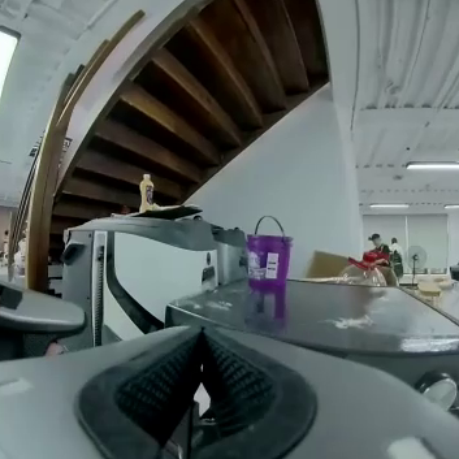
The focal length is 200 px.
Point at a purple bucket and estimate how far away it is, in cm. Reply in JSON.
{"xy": [269, 254], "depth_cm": 62.5}
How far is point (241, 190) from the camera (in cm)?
185.7
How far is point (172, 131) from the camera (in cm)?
131.6
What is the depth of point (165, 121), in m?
1.238
